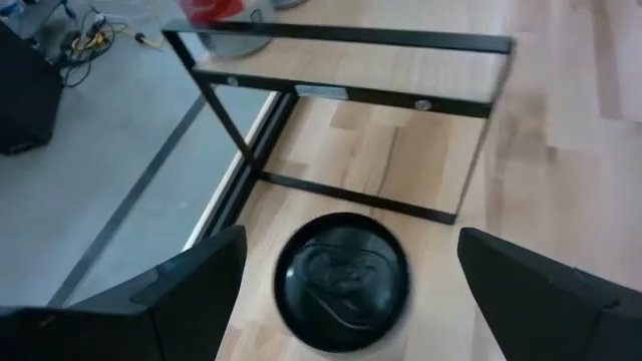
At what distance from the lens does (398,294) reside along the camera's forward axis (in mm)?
119

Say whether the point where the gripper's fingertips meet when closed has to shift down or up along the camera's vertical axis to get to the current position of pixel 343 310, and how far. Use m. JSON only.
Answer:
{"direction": "down", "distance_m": 0.028}

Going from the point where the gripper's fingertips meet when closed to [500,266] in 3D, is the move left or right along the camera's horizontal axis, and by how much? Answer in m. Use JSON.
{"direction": "right", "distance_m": 0.036}

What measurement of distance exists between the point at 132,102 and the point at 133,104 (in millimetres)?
18

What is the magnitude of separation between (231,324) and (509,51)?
0.903 ft

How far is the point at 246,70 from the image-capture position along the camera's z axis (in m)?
0.21

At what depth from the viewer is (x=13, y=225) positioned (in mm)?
1535

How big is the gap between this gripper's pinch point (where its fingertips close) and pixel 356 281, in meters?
0.02

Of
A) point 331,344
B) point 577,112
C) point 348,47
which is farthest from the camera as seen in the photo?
point 577,112

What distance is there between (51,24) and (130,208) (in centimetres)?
208.0

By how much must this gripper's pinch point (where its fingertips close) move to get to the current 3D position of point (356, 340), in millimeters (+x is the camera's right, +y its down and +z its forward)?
(1, 36, 4)

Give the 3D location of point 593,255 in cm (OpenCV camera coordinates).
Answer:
(21.1, 5.6, 25.1)

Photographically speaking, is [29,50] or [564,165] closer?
[564,165]

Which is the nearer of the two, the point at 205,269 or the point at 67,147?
the point at 205,269

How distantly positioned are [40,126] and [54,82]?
405mm

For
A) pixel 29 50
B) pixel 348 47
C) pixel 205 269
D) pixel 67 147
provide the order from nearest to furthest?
pixel 205 269 < pixel 348 47 < pixel 67 147 < pixel 29 50

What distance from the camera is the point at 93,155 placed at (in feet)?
5.52

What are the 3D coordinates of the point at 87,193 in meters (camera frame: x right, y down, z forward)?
(-1.140, 0.046, 1.553)

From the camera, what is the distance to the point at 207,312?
78mm

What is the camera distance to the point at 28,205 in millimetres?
1588

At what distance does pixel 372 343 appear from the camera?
0.11 meters

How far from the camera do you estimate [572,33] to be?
1.231ft

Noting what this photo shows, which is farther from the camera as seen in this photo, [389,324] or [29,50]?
[29,50]

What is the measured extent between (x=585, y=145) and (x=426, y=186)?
0.15 m

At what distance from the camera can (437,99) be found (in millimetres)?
174

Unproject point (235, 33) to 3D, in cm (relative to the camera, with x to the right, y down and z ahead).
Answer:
(-5.1, -8.7, 18.7)

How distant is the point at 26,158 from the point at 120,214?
84.4 cm
